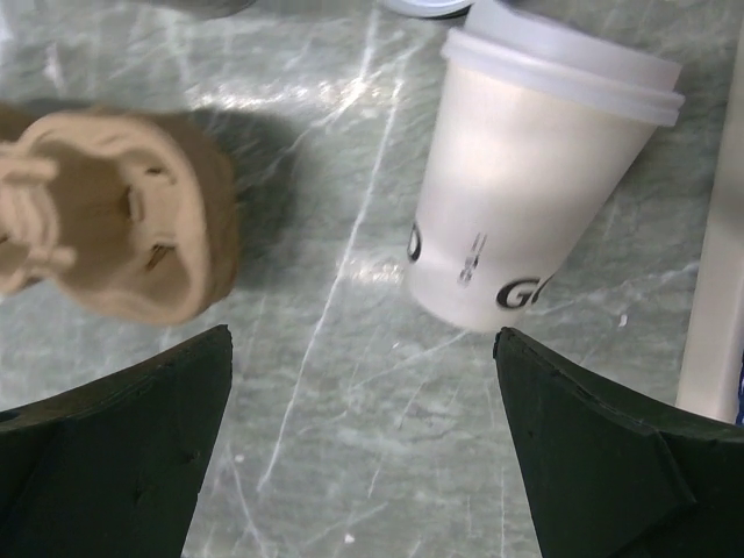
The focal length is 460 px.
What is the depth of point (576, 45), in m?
0.136
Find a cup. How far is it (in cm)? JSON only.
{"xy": [551, 107], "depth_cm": 14.2}
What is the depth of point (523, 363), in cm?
12.0
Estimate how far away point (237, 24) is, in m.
0.242
